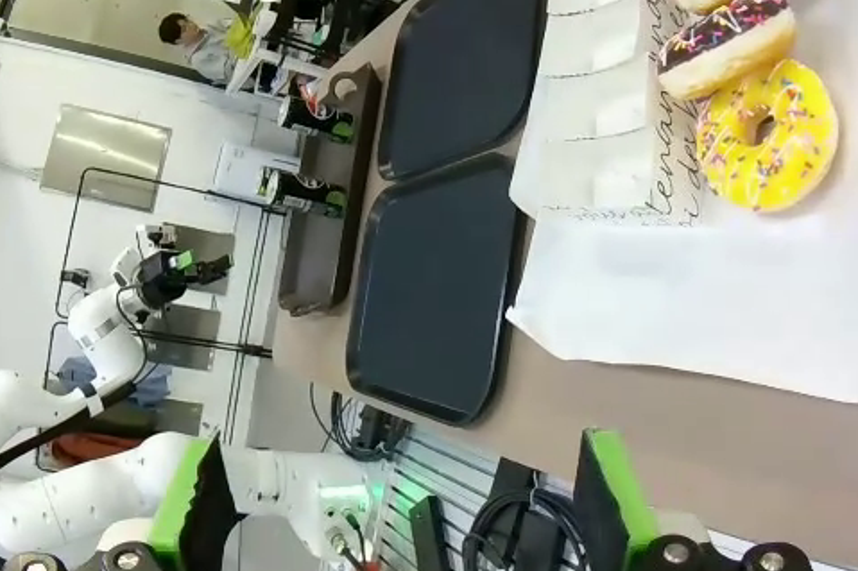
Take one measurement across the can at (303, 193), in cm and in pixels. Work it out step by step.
Physical span ≈ 12.8 cm
Edges: (262, 183), (344, 204)
Span in the image = √((344 − 262)² + (204 − 183)²) = 85 px
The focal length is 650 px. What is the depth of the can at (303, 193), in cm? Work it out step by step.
Distance from the camera = focal length × physical span ÷ span in the image = 650 × 12.8 ÷ 85 = 97.9 cm
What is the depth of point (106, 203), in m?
3.975
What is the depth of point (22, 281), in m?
3.752
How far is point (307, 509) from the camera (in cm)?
103.0
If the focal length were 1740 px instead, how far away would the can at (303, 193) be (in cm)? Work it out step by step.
Distance from the camera = focal length × physical span ÷ span in the image = 1740 × 12.8 ÷ 85 = 262.0 cm
